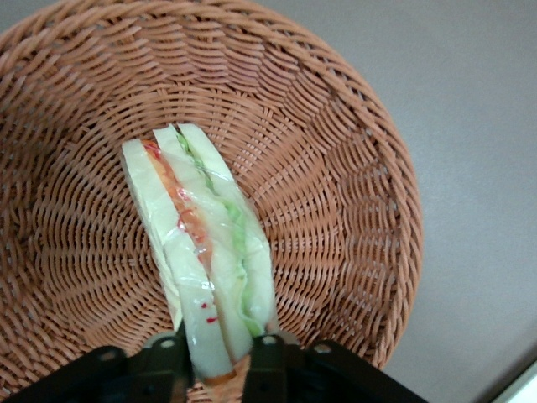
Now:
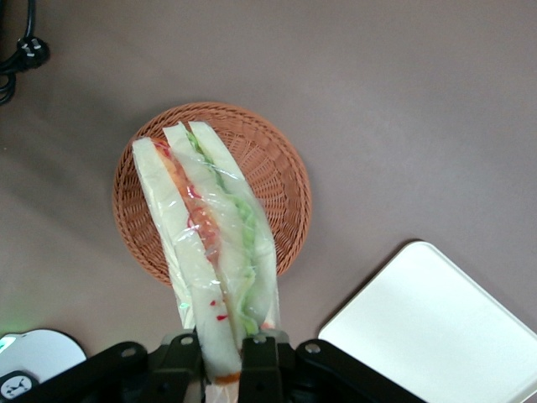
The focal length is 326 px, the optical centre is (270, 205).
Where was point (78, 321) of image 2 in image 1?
out of view
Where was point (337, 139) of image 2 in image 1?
[455, 114]
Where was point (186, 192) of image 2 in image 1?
moved
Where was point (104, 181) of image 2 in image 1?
out of view
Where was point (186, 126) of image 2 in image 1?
moved
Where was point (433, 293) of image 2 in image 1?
out of view
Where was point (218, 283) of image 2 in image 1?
moved
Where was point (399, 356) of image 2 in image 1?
out of view
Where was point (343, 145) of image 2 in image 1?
[465, 127]
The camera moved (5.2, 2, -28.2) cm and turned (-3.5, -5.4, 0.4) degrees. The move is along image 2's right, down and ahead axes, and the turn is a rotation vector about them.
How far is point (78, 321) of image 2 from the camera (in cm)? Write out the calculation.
Match in image 1: out of view, so can't triangulate
Estimated depth ≈ 59.2 cm
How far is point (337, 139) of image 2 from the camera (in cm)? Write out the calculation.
Match in image 1: (455, 114)
Lens distortion: small
With the camera's turn undone = (455, 114) rotated by (3.5, 5.4, -0.4) degrees = (502, 84)
Disparity in x = 502 - 337 = 165 px
Pixels from centre = 502 - 270 = 232 px
Depth = (focal length * move right - pixels from centre * move ahead) / disparity = (326 * 5.2 - 232 * (-28.2)) / 165 = (1695.2 - (-6542.4)) / 165 = 8237.6 / 165 = 49.9 cm
